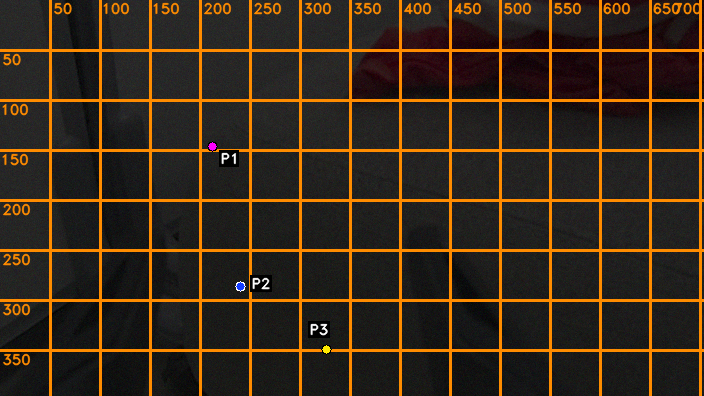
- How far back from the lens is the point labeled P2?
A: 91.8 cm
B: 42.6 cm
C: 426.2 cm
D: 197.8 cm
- B
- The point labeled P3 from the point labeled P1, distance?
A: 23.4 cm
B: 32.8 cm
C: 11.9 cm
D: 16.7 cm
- D
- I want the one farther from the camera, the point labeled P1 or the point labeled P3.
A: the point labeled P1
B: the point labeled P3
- A
